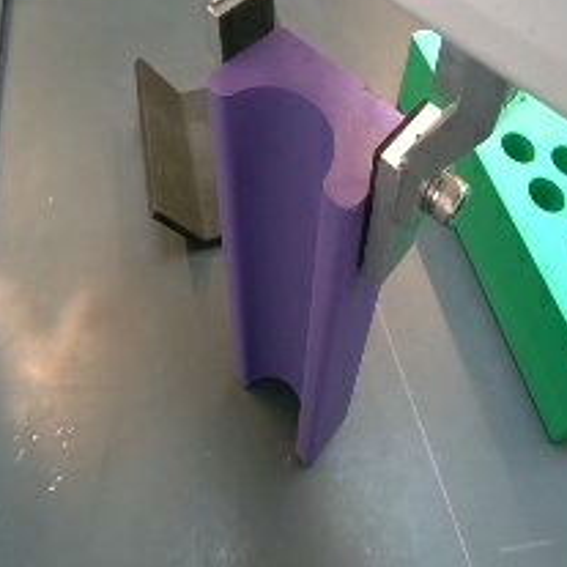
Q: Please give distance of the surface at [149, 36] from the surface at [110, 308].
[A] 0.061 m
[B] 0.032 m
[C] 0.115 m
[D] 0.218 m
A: [D]
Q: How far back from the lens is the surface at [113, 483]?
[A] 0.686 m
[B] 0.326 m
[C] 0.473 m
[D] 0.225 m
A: [D]
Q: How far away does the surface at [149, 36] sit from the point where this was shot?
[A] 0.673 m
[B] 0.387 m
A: [B]
